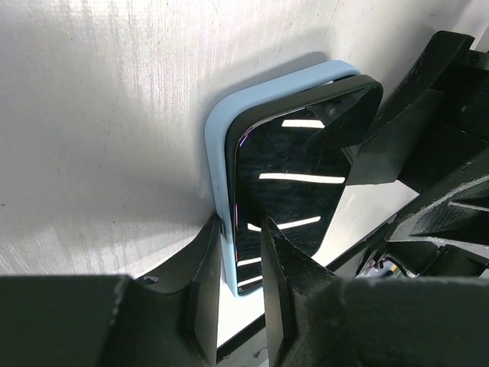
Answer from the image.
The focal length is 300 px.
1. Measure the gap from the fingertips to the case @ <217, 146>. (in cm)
5.5 cm
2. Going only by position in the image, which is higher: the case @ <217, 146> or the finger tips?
the case @ <217, 146>
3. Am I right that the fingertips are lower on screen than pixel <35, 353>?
no
